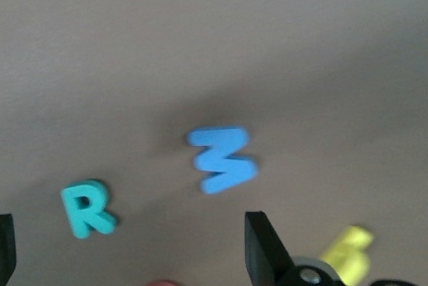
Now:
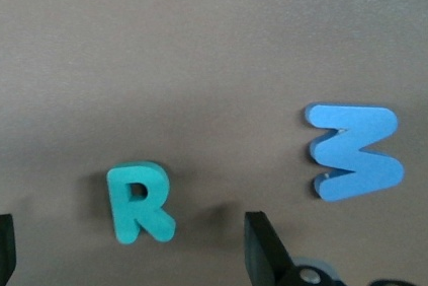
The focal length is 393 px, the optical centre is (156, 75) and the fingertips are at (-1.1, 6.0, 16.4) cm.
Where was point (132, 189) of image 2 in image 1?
[79, 201]
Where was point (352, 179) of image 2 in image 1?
[224, 177]
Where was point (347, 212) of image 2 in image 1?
[226, 199]
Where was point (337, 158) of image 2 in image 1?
[212, 165]
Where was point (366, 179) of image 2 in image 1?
[233, 176]
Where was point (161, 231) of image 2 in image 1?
[104, 227]
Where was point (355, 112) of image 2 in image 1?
[219, 133]
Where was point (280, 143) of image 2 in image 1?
[175, 158]
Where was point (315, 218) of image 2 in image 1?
[206, 206]
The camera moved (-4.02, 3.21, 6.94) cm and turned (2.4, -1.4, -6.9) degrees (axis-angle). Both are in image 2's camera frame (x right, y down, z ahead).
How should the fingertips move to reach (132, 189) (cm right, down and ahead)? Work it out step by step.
Match in image 1: (79, 201)
Lens distortion: small
With the camera's turn undone = (79, 201) rotated by (-2.4, 1.4, 6.9) degrees = (72, 209)
Parallax in x = 72 - 132 = -60 px
Pixels from centre = 72 - 156 = -84 px
Depth = (focal length * move right - pixels from centre * move ahead) / parallax = (393 * (-4.02) - (-84) * 6.94) / (-60) = (-1579.86 - (-582.96)) / (-60) = -996.9 / (-60) = 16.6 cm
Right of the camera = (x - centre x) * depth / focal length = (132 - 156) * 16.6 / 393 = -1.0 cm
Down from the camera = (y - centre y) * depth / focal length = (189 - 75) * 16.6 / 393 = 4.8 cm
From the fingertips = (right, down, depth) - fingertips = (-1.0, 4.8, 16.6) - (-1.1, 6.0, 16.4) = (0.1, -1.2, 0.2) cm
Between the fingers? maybe
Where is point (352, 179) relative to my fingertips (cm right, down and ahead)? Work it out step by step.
Match in image 1: (224, 177)
Lens distortion: small
With the camera's turn undone = (224, 177) rotated by (-2.4, 1.4, 6.9) degrees = (221, 203)
Parallax in x = 221 - 352 = -131 px
Pixels from centre = 221 - 156 = 65 px
Depth = (focal length * move right - pixels from centre * move ahead) / parallax = (393 * (-4.02) - 65 * 6.94) / (-131) = (-1579.86 - 451.1) / (-131) = -2030.96 / (-131) = 15.5 cm
Right of the camera = (x - centre x) * depth / focal length = (352 - 156) * 15.5 / 393 = 7.7 cm
Down from the camera = (y - centre y) * depth / focal length = (179 - 75) * 15.5 / 393 = 4.1 cm
From the fingertips = (right, down, depth) - fingertips = (7.7, 4.1, 15.5) - (-1.1, 6.0, 16.4) = (8.8, -1.9, -0.9) cm
Between the fingers? no
